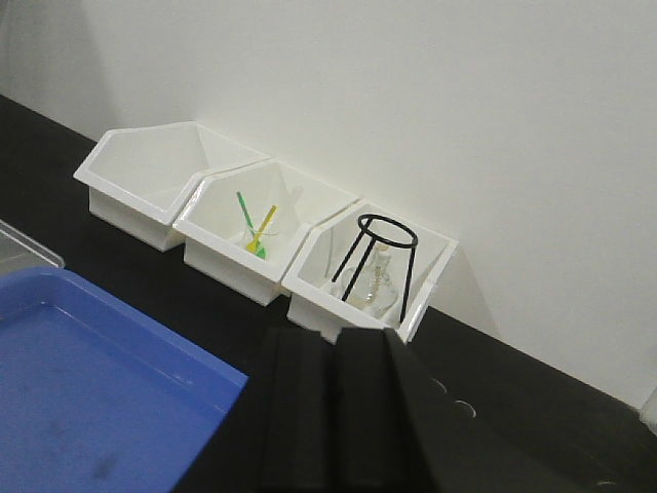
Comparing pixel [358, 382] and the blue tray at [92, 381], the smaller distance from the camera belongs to pixel [358, 382].
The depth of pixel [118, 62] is 86.4 cm.
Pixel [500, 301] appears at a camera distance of 72.9 cm.
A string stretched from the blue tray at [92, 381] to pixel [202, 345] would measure 11.4 cm.
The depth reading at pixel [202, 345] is 52.9 cm.
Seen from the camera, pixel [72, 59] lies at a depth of 89.8 cm.
